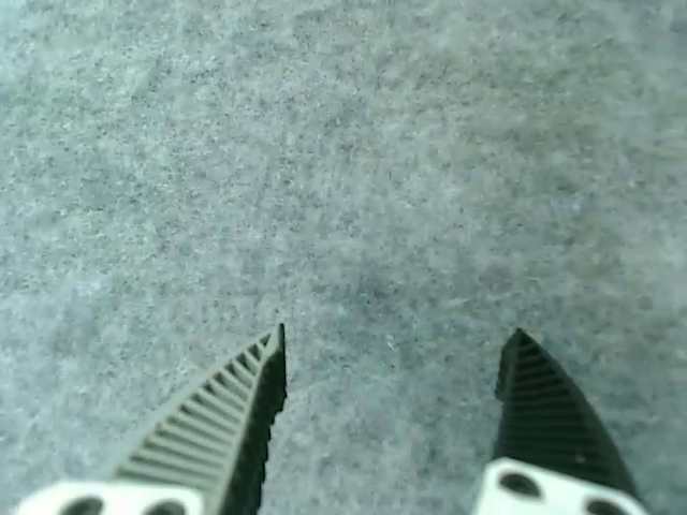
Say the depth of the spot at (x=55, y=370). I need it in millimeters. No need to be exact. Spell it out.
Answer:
One hundred forty millimetres
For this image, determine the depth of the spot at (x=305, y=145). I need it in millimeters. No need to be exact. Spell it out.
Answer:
One hundred forty-two millimetres
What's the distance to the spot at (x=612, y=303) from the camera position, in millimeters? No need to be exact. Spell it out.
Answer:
One hundred thirty-three millimetres
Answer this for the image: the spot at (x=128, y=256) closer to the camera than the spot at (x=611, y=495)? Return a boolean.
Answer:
False
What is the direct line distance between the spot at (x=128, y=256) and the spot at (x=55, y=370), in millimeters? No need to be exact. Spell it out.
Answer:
Thirty-eight millimetres
